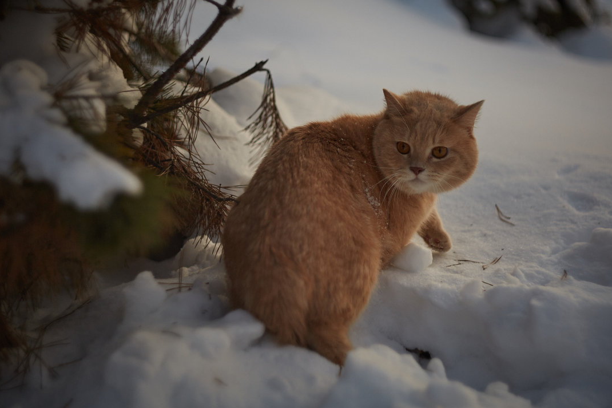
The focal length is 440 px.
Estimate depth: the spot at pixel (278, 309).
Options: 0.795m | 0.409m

0.409m

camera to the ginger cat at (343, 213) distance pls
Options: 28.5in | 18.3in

18.3in

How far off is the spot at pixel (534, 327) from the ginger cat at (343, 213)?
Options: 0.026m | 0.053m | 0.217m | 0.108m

0.217m

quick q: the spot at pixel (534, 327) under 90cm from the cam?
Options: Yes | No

Yes

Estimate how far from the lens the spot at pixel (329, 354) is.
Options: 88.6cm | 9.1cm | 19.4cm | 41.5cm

41.5cm

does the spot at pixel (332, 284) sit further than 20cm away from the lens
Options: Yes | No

Yes

